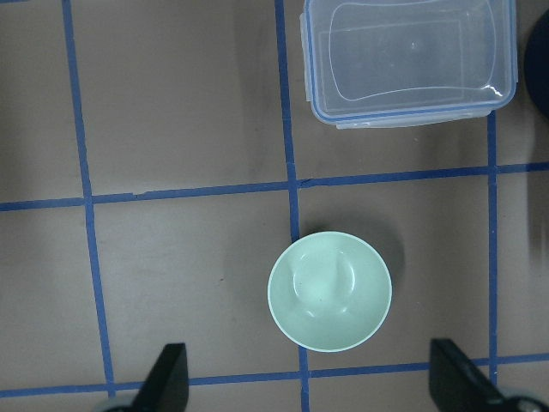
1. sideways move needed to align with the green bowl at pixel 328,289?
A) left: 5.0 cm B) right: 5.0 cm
B
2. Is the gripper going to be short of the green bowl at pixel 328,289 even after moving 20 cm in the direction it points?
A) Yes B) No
A
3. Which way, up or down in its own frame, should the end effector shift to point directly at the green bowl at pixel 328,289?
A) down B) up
A
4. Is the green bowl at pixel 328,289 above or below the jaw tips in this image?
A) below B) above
B
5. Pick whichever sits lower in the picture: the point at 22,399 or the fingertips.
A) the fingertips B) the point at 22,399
B
